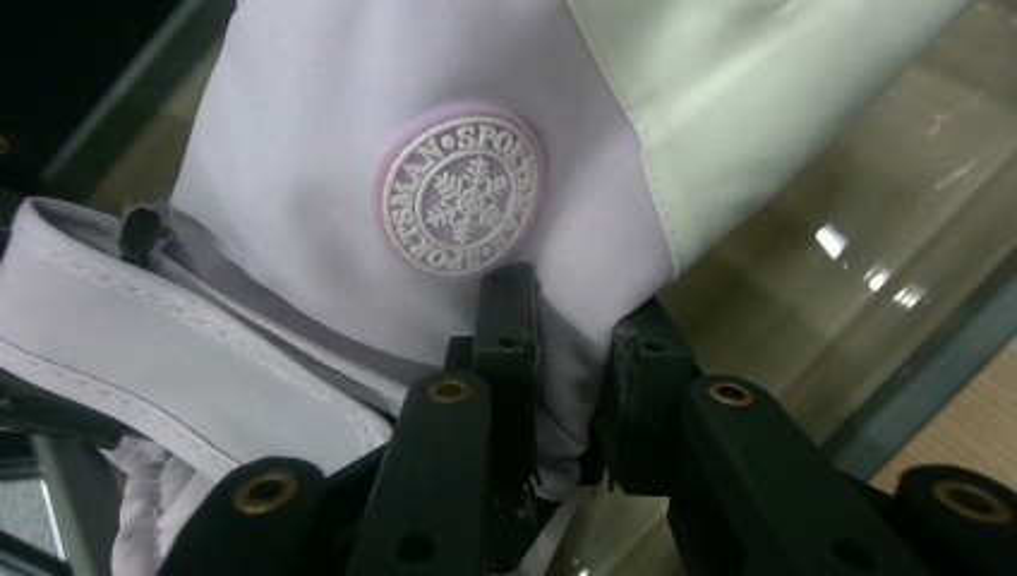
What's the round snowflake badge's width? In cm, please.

About 2.5 centimetres, judging by the image.

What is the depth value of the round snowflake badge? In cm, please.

The camera is 8.4 centimetres from the round snowflake badge.

